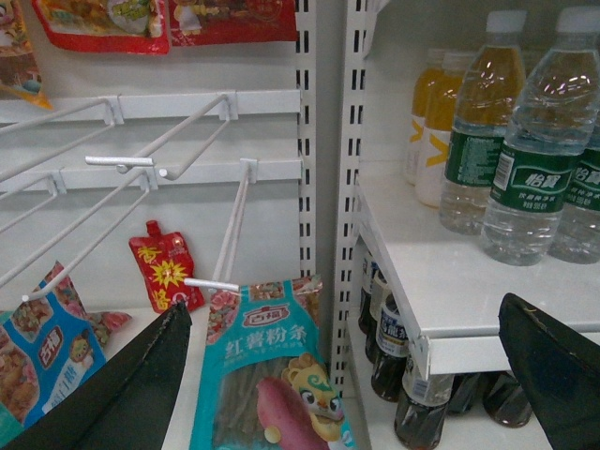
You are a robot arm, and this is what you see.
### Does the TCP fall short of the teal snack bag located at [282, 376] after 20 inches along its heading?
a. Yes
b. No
b. No

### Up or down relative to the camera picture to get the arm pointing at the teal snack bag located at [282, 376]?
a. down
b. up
a. down

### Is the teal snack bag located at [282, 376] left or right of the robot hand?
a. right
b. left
b. left

